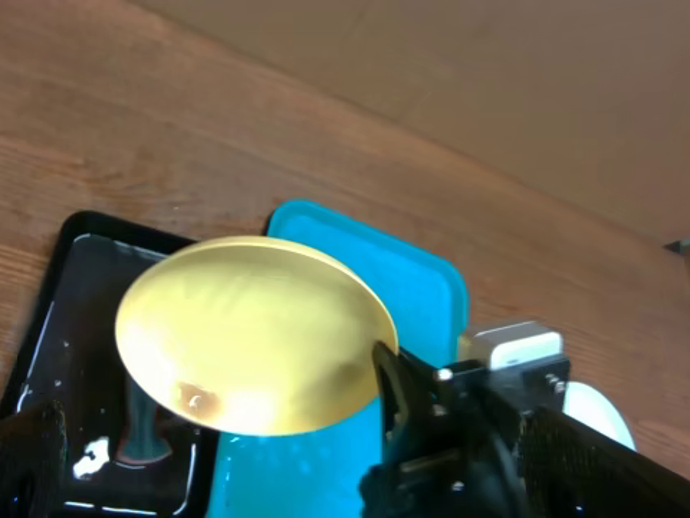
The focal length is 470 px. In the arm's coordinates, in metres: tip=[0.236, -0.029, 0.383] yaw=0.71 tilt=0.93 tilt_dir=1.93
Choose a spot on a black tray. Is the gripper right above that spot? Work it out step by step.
Black tray: pixel (69, 274)
Spot straight below the gripper: (108, 445)
Offset right in the picture ≈ -0.061 m
Offset up in the picture ≈ 0.158 m
Picture right, in the arm's axes = (cos(yaw), sin(yaw)) = (cos(0.71), sin(0.71)) = (0.758, 0.652)
Picture up, in the arm's axes = (-sin(yaw), cos(yaw)) = (-0.652, 0.758)
Move = offset right × picture right + offset up × picture up = -0.061 × (0.758, 0.652) + 0.158 × (-0.652, 0.758) = (-0.149, 0.080) m
New position = tip + move = (0.236, -0.029) + (-0.149, 0.080) = (0.087, 0.051) m
Distance to move = √((-0.149)² + 0.080²) = 0.169 m
Lined up (within 0.02 m)? 0.169 ≥ 0.02, so no
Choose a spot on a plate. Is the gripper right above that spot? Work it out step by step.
Plate: pixel (250, 324)
Spot straight below the gripper: (108, 445)
Offset right in the picture ≈ 0.060 m
Offset up in the picture ≈ 0.074 m
Picture right, in the arm's axes = (cos(yaw), sin(yaw)) = (cos(0.71), sin(0.71)) = (0.758, 0.652)
Picture up, in the arm's axes = (-sin(yaw), cos(yaw)) = (-0.652, 0.758)
Move = offset right × picture right + offset up × picture up = 0.060 × (0.758, 0.652) + 0.074 × (-0.652, 0.758) = (-0.003, 0.095) m
New position = tip + move = (0.236, -0.029) + (-0.003, 0.095) = (0.233, 0.066) m
Distance to move = √((-0.003)² + 0.095²) = 0.095 m
Lined up (within 0.02 m)? 0.095 ≥ 0.02, so no
